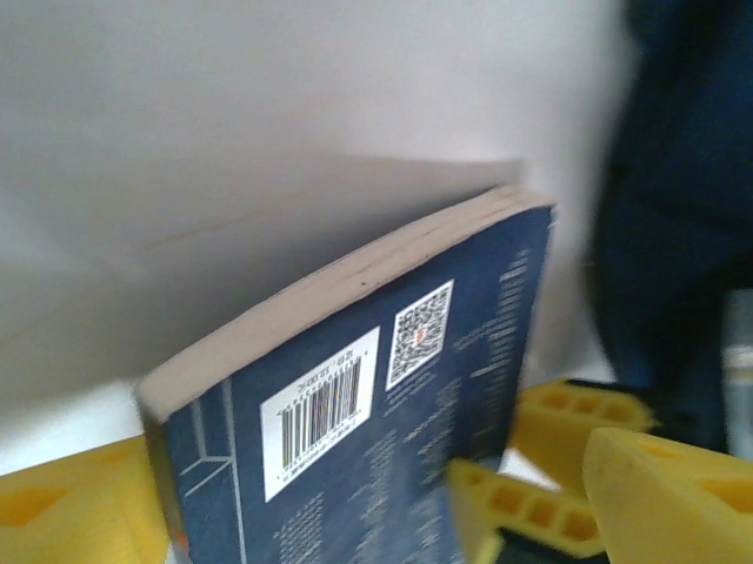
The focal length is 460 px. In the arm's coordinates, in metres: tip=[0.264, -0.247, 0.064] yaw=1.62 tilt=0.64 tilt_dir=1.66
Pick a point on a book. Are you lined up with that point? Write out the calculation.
Book: at (307, 425)
Going straight down, the gripper lands at: (335, 405)
Error right in the image ≈ -0.008 m
Error up in the image ≈ -0.002 m
Image right, in the arm's axes = (cos(yaw), sin(yaw)) = (cos(1.62), sin(1.62)) = (-0.049, 0.999)
Image up, in the arm's axes = (-sin(yaw), cos(yaw)) = (-0.999, -0.049)
Move = error right × image right + error up × image up = -0.008 × (-0.049, 0.999) + (-0.002) × (-0.999, -0.049) = (0.002, -0.008) m
Goal = tip + move = (0.264, -0.247) + (0.002, -0.008) = (0.266, -0.255) m
Length of the move = √(0.002² + (-0.008)²) = 0.008 m
Lined up (within 0.02 m)? 0.008 < 0.02, so yes
